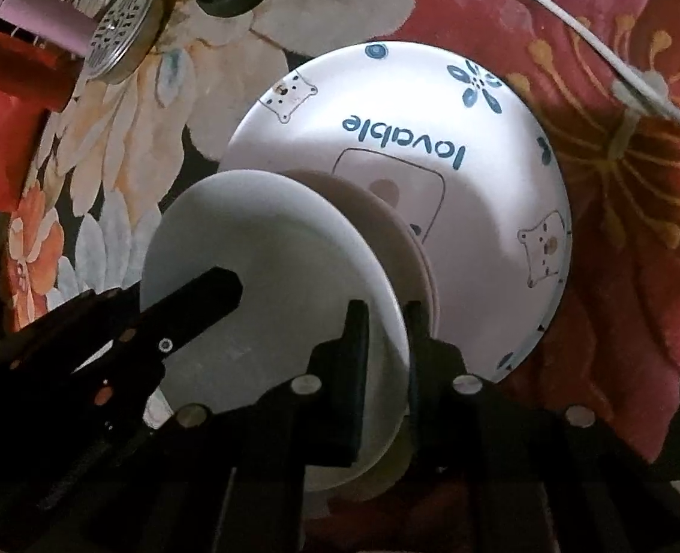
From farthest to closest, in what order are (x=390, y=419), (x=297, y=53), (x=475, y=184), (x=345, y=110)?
(x=297, y=53) → (x=345, y=110) → (x=475, y=184) → (x=390, y=419)

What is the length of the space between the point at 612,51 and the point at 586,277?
0.156 m

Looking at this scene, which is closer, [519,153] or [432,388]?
[432,388]

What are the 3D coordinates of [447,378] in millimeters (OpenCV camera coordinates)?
(25, 25, 84)

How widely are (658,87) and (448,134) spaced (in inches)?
6.27

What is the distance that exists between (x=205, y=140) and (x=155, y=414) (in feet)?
0.859

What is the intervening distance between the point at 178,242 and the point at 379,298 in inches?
3.41

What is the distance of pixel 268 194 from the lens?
123mm

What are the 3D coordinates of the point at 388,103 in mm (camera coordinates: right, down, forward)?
(25, -93, 183)

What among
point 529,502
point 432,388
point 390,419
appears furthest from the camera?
point 390,419

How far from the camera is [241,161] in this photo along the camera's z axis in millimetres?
198

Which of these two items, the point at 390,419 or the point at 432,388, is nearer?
the point at 432,388

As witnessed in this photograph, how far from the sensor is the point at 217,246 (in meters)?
0.146

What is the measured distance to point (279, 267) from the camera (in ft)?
0.501

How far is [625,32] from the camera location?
0.153m

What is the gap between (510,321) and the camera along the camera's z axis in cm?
15.8

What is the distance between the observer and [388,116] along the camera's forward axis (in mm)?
186

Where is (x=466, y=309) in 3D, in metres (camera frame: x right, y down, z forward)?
(0.062, 0.018, 0.177)

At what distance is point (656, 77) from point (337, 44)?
236 millimetres

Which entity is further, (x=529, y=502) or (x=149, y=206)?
(x=149, y=206)

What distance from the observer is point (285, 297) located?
0.517 ft

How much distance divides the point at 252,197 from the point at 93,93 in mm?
452

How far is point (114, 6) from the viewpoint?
326 mm
